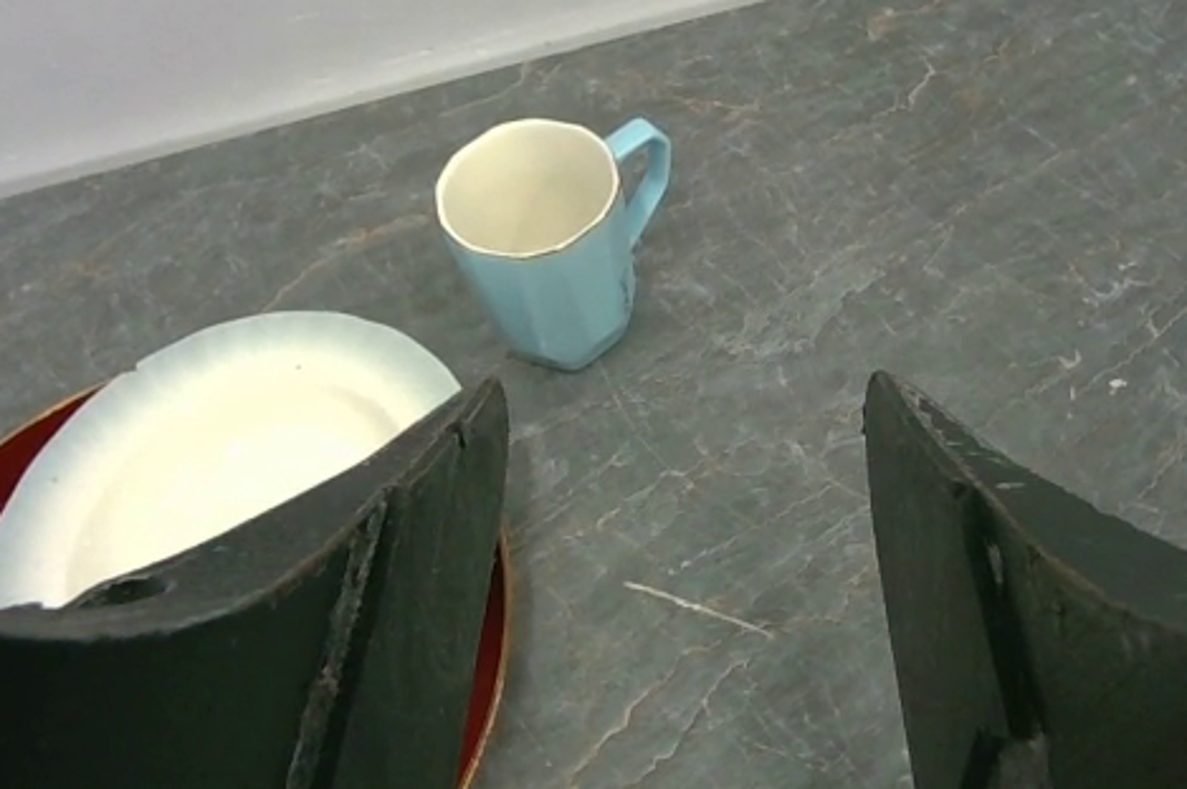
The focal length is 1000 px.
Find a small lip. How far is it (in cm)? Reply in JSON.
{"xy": [558, 125], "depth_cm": 46.0}
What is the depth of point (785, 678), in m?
0.410
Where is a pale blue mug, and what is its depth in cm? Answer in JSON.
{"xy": [535, 261], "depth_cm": 41.9}
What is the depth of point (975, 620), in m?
0.091
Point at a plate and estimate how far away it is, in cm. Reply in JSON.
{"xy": [246, 413], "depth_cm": 45.4}
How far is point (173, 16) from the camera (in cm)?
60.1
